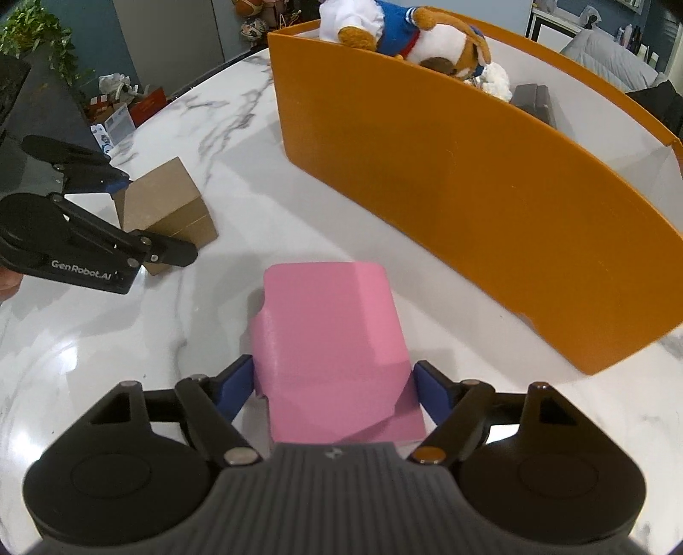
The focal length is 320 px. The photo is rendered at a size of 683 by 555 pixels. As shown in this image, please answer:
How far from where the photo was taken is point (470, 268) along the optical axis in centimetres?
17.0

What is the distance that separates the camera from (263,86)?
12.78 inches

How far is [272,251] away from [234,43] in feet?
8.90

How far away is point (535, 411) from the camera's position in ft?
0.22

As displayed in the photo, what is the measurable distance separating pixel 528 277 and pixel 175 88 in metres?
2.50

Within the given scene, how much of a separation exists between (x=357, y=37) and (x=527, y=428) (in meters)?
0.18

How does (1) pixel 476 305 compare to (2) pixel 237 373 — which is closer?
(2) pixel 237 373

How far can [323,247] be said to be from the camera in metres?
0.20

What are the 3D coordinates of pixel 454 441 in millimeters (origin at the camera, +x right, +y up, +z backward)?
(26, -34, -62)

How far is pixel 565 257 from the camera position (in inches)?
4.43

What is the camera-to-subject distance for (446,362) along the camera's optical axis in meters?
0.16

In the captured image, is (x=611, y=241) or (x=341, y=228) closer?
(x=611, y=241)

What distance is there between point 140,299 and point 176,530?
0.18 m

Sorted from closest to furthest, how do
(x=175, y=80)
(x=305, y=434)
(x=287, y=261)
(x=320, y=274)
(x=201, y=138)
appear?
(x=305, y=434) < (x=320, y=274) < (x=287, y=261) < (x=201, y=138) < (x=175, y=80)

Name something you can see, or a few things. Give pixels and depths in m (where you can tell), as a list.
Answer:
- dark case (535, 100)
- pink pouch (334, 337): 0.127 m
- orange box (469, 170)
- plush dog (410, 36)

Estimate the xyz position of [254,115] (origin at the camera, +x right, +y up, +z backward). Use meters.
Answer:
(-0.086, 0.177, -0.286)

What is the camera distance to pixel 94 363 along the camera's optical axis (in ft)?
0.52

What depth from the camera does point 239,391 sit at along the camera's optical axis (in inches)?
4.37
